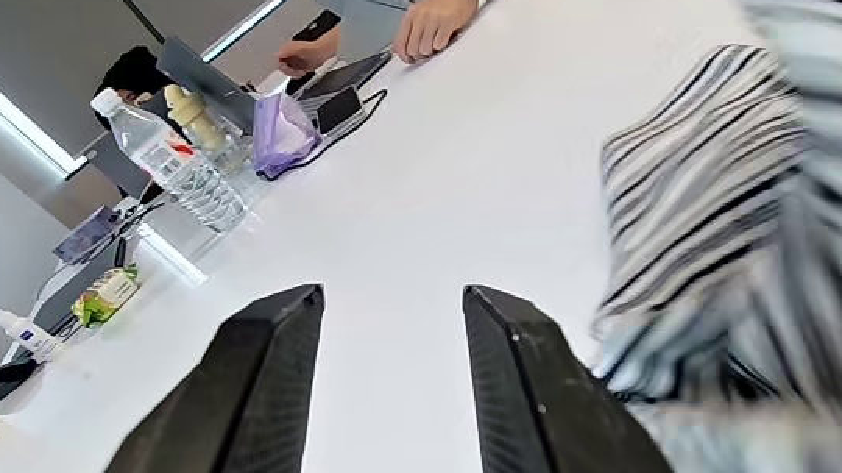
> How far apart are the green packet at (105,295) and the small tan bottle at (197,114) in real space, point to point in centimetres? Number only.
35.2
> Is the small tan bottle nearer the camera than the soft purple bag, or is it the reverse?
soft purple bag
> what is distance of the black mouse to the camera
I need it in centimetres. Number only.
72.0
